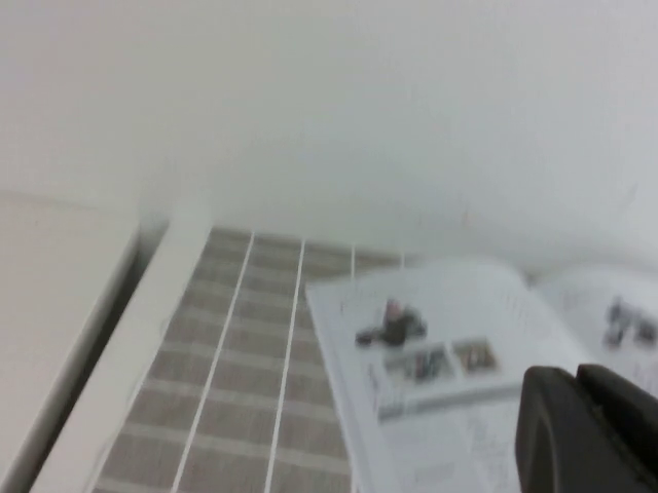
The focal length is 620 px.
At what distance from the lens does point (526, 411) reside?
110mm

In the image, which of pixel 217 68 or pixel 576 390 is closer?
pixel 576 390

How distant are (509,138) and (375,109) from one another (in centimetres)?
12.3

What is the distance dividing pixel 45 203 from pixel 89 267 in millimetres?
128

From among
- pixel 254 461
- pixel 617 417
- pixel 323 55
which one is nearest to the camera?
pixel 617 417

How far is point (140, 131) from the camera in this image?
558mm

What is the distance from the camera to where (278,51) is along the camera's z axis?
1.696ft

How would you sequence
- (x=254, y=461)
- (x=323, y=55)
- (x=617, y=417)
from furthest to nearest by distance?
(x=323, y=55), (x=254, y=461), (x=617, y=417)

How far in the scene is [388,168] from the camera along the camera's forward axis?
1.886ft

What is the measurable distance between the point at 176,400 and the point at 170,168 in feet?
0.831

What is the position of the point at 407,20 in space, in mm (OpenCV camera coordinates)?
(66, -188, 501)

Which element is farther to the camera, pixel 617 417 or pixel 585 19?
pixel 585 19

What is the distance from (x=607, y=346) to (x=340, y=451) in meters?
0.244

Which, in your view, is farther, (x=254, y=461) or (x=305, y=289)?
(x=305, y=289)

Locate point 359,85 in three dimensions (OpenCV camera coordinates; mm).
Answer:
(29, -144, 531)

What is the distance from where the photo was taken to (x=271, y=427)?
392 millimetres

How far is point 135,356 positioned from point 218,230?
210 millimetres

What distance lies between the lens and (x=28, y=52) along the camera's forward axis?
521 mm

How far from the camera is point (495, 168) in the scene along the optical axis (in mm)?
572

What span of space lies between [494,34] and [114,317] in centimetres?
38.2

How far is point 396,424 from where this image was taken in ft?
1.322

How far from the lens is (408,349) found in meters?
0.472

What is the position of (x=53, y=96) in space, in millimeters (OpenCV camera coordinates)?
(-234, -137, 540)
